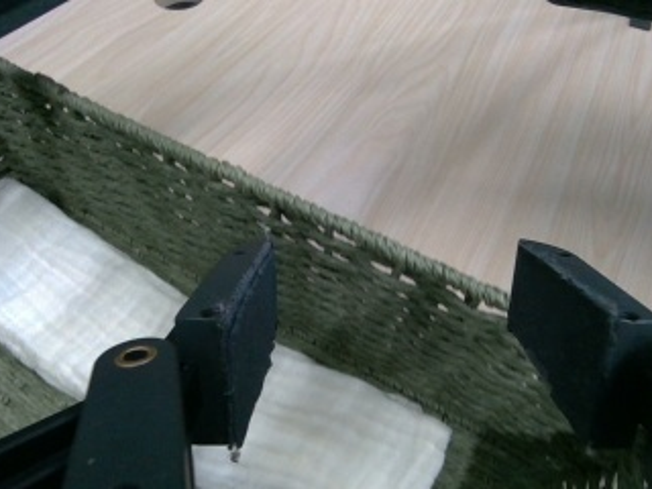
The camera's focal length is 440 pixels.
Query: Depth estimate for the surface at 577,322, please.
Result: around 7.6 centimetres
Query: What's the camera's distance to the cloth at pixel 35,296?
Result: around 24.8 centimetres
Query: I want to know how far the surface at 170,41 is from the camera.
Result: around 41.4 centimetres
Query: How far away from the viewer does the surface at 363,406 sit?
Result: around 22.0 centimetres
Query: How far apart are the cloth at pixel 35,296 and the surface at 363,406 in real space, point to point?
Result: around 18.6 centimetres
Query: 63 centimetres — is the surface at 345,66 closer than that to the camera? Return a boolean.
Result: true
